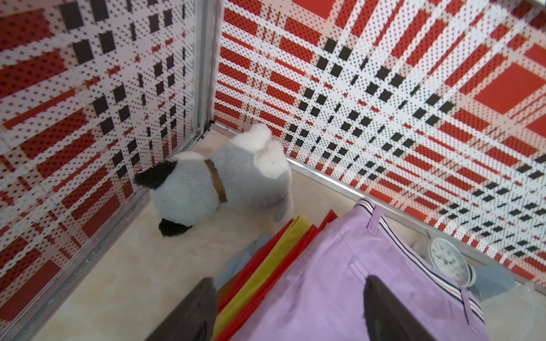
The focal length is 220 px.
> how far away is the grey-white plush dog at [216, 180] from the camera in this shot
Answer in centimeters. Leave out the unit.
37.8
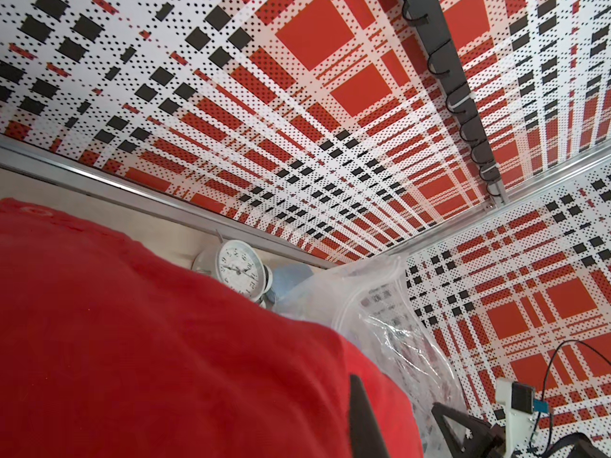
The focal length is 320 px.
> how far away is the white alarm clock at [238, 267] from the camera in this shot
Answer in centimeters. Leave out the unit.
53.5
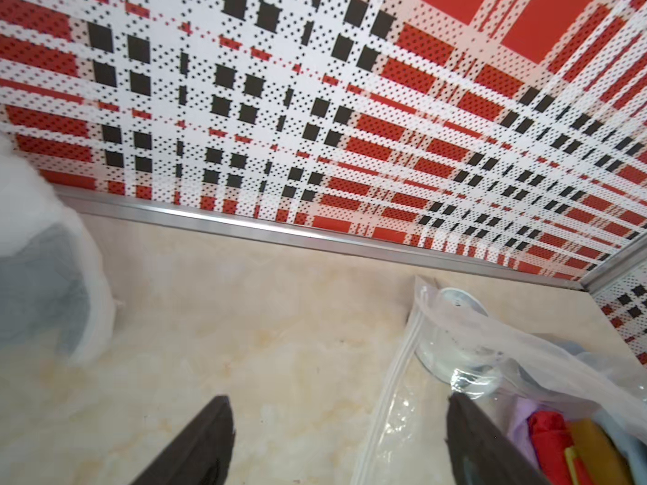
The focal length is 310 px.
> how far away is pixel [234, 358] from the camera in this shot
Answer in centimeters. Leave out the unit.
32.2
